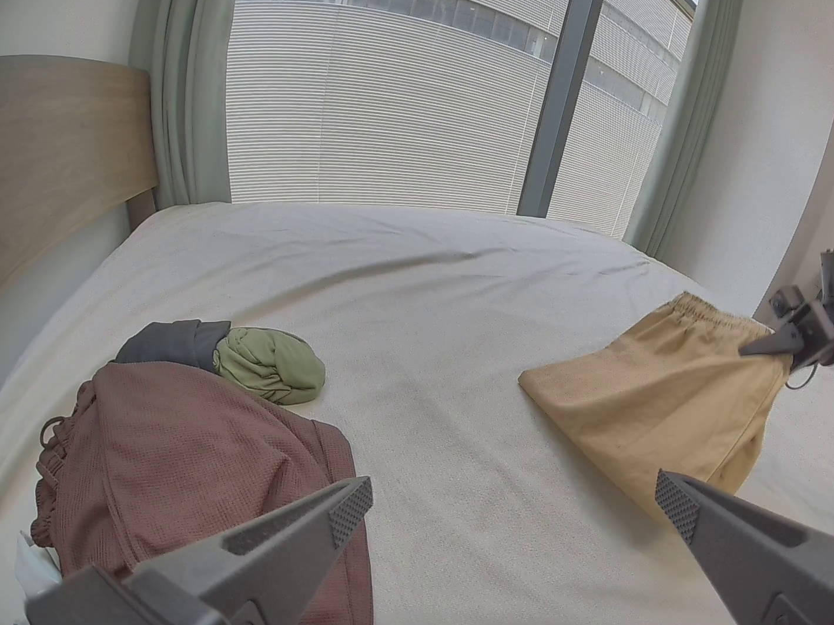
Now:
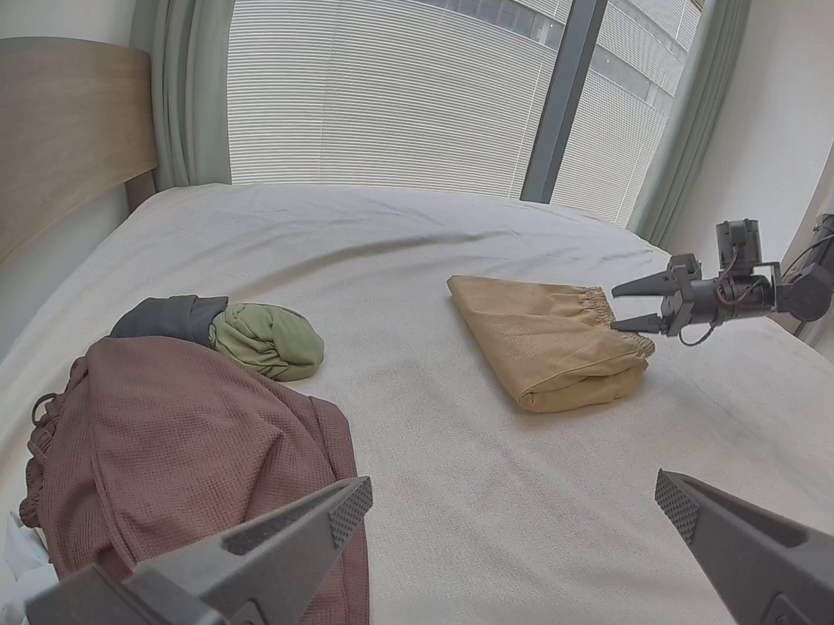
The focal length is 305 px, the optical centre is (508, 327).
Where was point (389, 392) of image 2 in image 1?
[390, 414]
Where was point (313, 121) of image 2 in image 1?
[311, 139]
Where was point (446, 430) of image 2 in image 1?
[445, 451]
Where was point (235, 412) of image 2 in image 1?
[241, 438]
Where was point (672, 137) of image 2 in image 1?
[666, 146]
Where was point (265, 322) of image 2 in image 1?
[268, 347]
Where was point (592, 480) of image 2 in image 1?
[588, 497]
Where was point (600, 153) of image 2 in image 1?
[596, 164]
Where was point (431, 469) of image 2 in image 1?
[430, 490]
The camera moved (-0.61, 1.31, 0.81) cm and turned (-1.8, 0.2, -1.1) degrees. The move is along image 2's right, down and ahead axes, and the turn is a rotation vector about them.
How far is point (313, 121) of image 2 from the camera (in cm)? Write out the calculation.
Same point in image 1: (311, 139)
Lens distortion: too large to triangulate
Depth by eye ≈ 85.9 cm
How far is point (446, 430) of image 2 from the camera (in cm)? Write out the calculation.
Same point in image 1: (445, 451)
Lens distortion: small
Corrected for the turn = (445, 451) rotated by (1.8, -0.2, 1.1) degrees = (442, 439)
Disparity in y = 439 − 430 = 9 px, too small to triangulate
Depth by eye ≈ 27.8 cm
